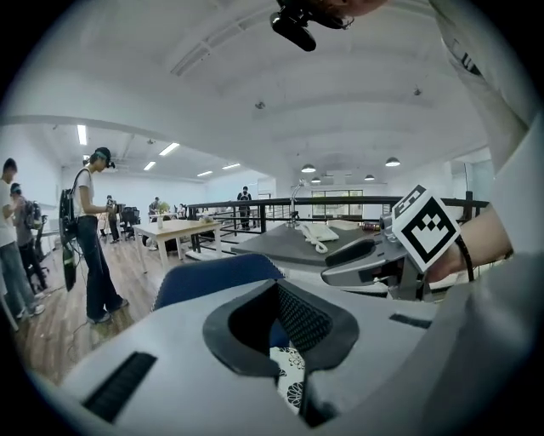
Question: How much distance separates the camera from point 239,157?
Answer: It's about 334.0 cm away.

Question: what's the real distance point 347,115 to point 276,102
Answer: Straight line: 213.5 cm.

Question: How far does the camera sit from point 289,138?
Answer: It's about 444.6 cm away.

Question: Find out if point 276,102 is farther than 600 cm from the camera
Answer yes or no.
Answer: no

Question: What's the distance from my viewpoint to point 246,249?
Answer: Roughly 57.7 cm from the viewpoint.

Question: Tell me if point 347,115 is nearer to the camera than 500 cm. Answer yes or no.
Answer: yes

